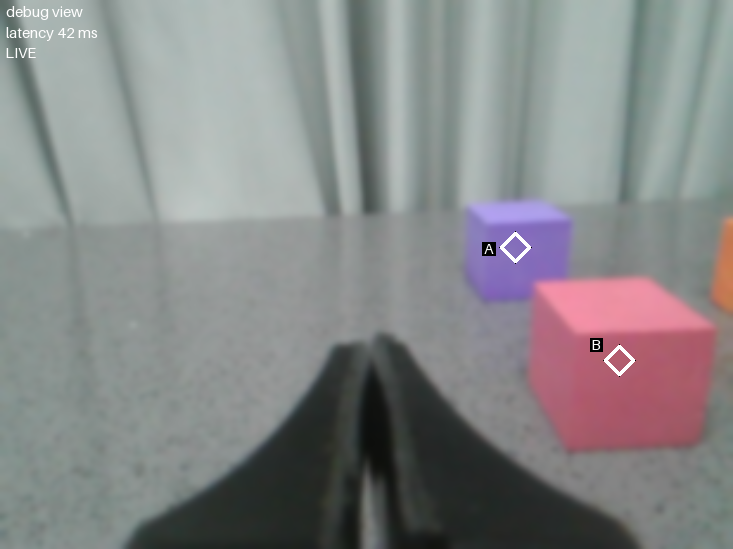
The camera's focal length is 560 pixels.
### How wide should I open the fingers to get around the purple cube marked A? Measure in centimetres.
7.8

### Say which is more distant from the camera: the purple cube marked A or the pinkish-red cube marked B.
purple cube

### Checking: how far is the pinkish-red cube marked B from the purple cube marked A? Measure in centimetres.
16.6

